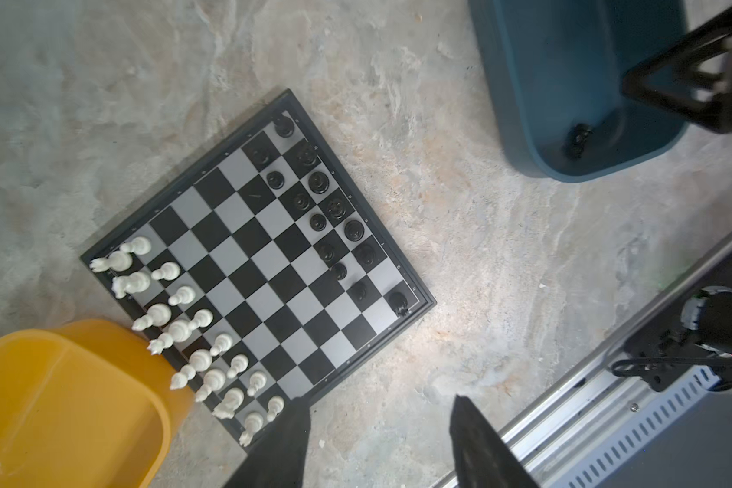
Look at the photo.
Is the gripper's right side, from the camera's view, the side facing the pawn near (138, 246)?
No

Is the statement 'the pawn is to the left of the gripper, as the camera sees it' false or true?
True

